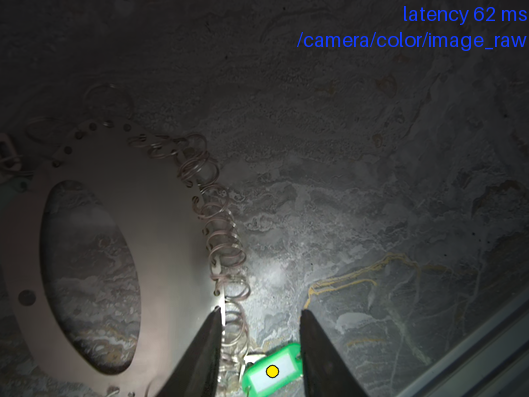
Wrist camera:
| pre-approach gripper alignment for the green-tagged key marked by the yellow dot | Right by 0.9 cm, then down by 8.6 cm |
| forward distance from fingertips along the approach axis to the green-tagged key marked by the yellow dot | 2.7 cm |
